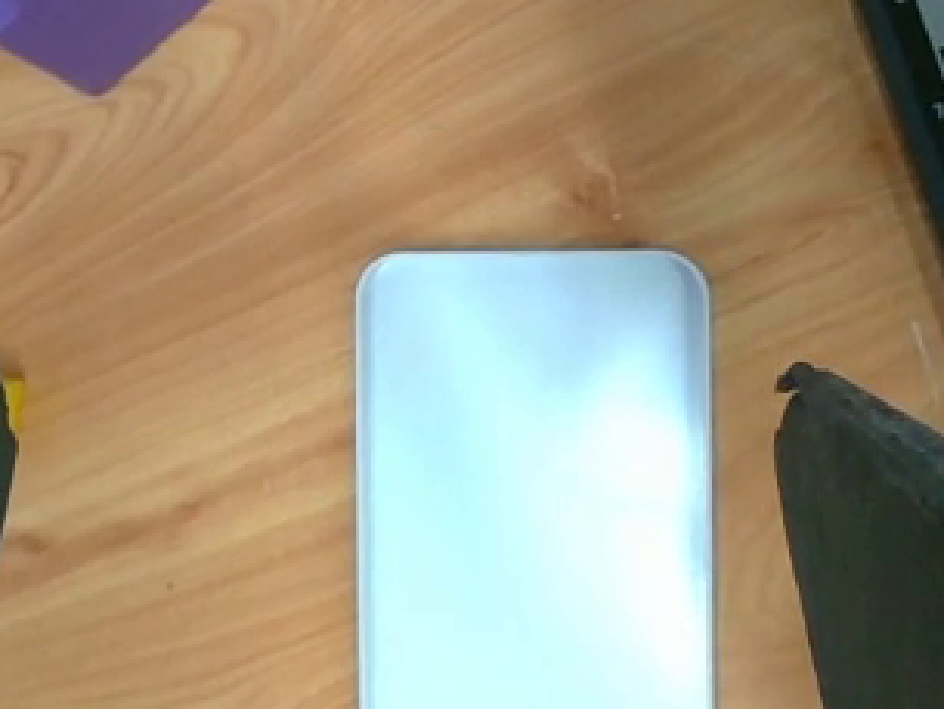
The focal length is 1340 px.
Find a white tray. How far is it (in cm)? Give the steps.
Pixel: (530, 360)
Endpoints: (360, 594), (710, 594)
Span in the image = 710 − 360 = 350 px
Actual span ≈ 10.1 cm
Depth = focal length × actual span ÷ span in the image = 1340 × 10.1 ÷ 350 = 38.7 cm
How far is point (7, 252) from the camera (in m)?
0.431
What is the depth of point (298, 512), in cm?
40.5
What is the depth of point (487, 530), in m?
0.386
